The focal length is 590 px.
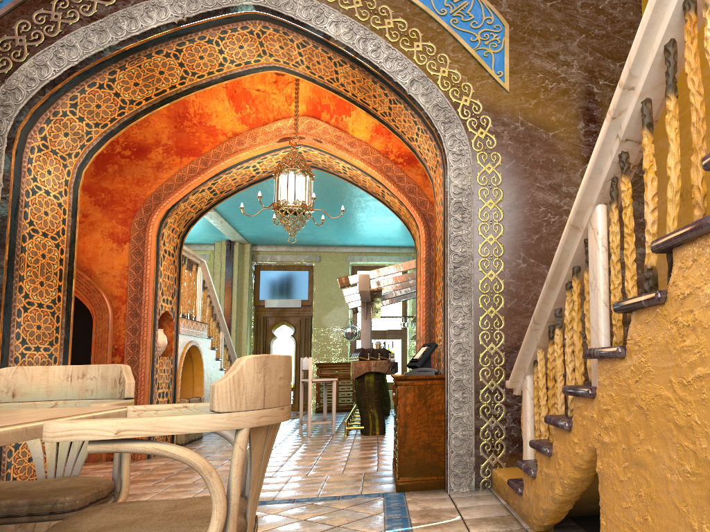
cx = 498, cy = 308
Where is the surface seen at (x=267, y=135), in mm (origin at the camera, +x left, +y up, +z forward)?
(3271, 2428, 8287)

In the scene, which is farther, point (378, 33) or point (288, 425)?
point (288, 425)

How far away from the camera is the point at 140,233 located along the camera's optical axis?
7.94 meters

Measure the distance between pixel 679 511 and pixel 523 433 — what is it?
244cm

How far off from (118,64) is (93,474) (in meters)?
4.42

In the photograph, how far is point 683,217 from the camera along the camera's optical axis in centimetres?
526

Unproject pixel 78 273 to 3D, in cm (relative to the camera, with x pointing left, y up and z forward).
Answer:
(550, 46, 773)

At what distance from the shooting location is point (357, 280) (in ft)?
31.7

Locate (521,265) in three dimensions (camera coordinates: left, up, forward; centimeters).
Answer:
(-22, 41, 563)

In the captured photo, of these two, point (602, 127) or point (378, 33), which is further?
point (378, 33)

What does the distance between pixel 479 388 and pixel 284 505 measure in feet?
6.24

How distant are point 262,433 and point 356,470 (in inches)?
194

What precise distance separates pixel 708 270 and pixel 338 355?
14.8 meters

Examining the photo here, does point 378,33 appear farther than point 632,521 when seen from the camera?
Yes

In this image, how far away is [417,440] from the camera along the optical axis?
5.37 m

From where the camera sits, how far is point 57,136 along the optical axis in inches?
212

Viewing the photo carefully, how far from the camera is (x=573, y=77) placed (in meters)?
5.93

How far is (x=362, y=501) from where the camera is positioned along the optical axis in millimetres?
4956

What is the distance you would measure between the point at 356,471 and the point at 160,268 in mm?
4323

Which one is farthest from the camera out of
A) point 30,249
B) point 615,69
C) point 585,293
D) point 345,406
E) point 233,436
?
point 345,406

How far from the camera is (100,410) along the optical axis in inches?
77.8

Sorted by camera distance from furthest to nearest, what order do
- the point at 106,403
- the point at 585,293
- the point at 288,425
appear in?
the point at 288,425 → the point at 585,293 → the point at 106,403

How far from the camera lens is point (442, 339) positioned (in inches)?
223
